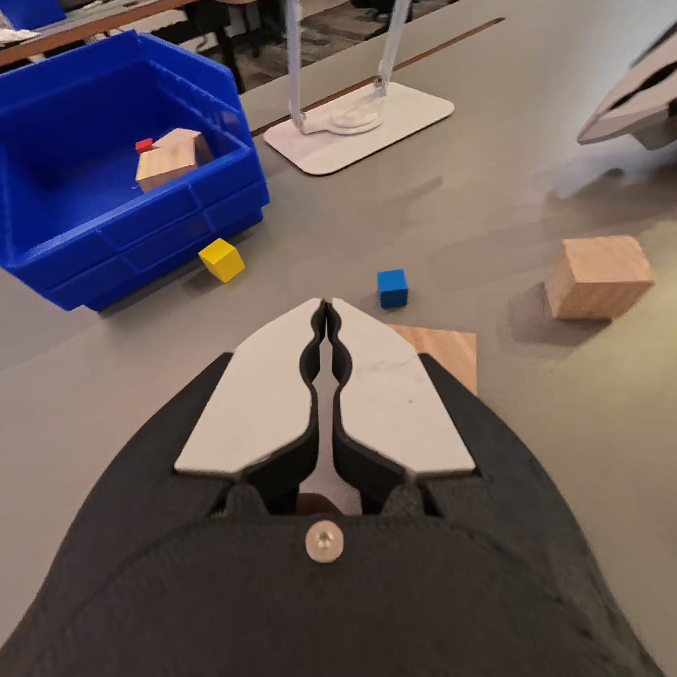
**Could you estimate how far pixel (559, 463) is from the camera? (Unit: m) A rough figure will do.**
0.18m.

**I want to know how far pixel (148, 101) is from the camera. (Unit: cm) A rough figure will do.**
39cm.

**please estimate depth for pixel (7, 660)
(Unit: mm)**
41mm.

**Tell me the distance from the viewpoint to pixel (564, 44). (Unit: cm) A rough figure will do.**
46cm.

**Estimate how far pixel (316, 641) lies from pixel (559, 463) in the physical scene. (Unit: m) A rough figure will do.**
0.18m.

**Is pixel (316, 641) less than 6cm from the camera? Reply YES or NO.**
YES.

